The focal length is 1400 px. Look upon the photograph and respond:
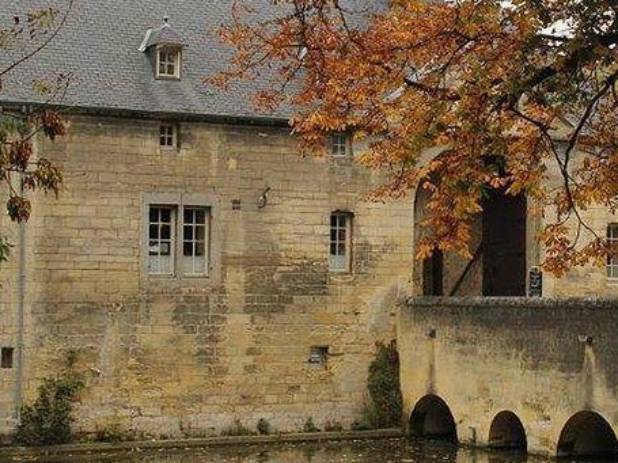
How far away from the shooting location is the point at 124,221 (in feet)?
83.5

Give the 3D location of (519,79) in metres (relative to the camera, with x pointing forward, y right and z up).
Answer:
(11.90, 1.81, 1.31)

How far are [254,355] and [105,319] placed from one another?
2.88 meters

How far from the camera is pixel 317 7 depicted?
39.2 feet

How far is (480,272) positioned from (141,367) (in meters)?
9.08

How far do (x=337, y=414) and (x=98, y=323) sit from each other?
489cm

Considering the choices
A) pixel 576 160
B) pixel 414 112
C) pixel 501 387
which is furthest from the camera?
pixel 576 160

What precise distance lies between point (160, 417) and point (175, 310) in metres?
1.95

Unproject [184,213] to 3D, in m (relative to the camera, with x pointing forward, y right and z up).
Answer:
(26.02, -2.29, 0.33)

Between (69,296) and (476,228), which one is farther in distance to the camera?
(476,228)

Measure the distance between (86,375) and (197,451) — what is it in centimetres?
239

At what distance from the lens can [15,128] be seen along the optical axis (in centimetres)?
868

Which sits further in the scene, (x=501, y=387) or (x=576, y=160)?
(x=576, y=160)

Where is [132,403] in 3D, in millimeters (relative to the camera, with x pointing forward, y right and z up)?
(25212, -3116, -3059)

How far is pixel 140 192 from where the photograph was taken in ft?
83.9

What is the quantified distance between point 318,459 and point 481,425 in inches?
110

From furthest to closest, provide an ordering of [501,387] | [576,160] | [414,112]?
1. [576,160]
2. [501,387]
3. [414,112]

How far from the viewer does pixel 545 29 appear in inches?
468

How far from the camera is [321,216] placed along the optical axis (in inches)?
1060

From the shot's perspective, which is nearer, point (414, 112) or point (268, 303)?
point (414, 112)

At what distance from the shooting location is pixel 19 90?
79.9 ft

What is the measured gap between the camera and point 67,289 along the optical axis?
25.0 m

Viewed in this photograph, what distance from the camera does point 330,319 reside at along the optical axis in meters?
26.9
